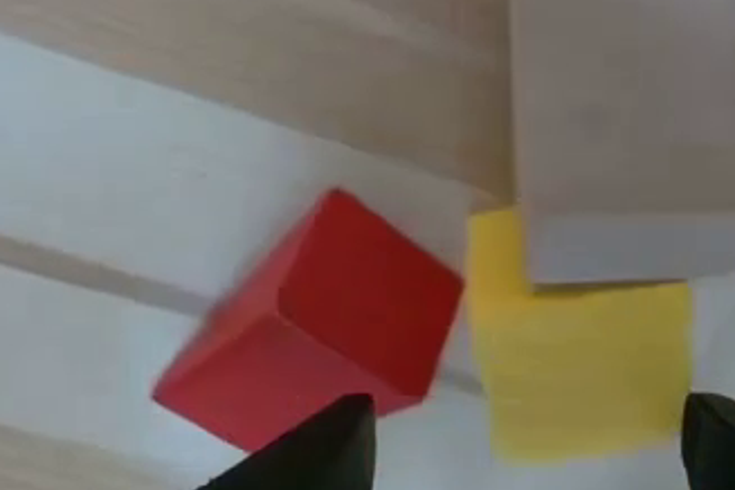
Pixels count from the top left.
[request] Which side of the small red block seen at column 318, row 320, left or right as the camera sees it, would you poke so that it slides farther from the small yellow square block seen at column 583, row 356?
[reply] Right.
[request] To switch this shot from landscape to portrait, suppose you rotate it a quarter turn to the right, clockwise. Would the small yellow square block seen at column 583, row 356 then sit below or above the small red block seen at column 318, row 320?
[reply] Below.
